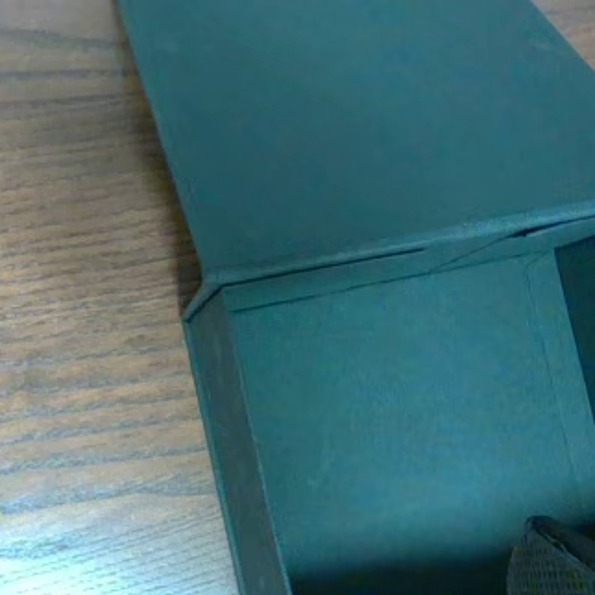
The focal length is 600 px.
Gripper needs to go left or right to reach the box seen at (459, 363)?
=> Right.
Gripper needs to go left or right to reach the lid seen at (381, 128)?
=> Right.
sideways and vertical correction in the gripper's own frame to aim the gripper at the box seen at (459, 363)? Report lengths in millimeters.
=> Right 113mm and down 72mm.
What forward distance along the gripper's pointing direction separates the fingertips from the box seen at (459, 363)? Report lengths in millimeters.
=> 190mm.
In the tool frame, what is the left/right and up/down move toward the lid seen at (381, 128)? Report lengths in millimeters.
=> Right 61mm and up 40mm.
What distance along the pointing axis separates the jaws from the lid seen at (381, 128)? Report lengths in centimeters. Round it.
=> 18cm.
